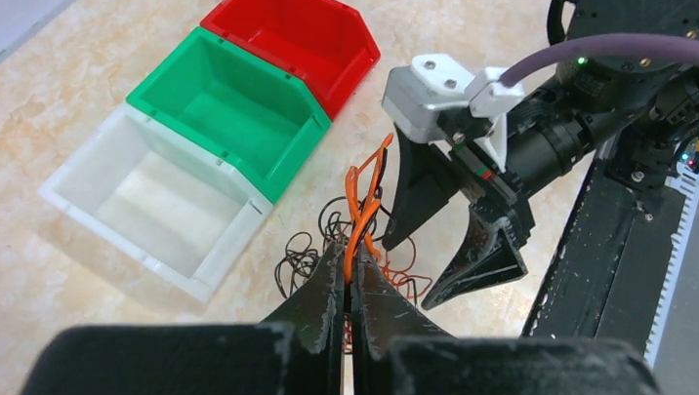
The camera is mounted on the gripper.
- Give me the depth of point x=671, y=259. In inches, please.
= 19.2
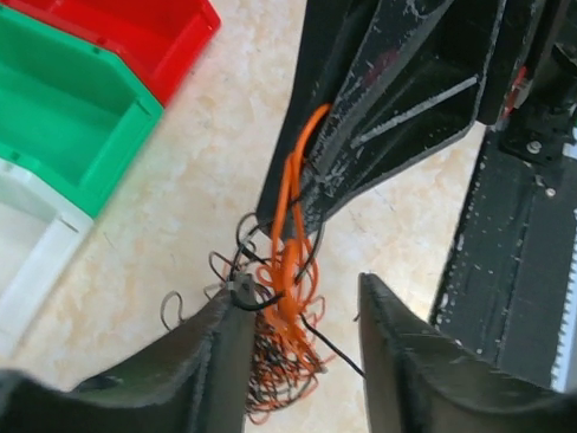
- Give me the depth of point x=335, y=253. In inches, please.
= 18.5
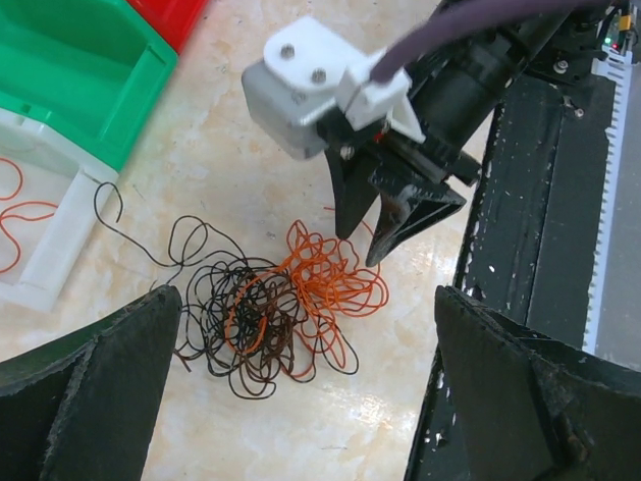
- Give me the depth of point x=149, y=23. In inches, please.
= 14.1
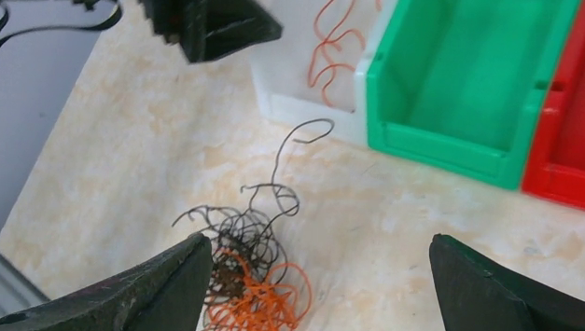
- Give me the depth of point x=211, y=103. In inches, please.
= 19.2
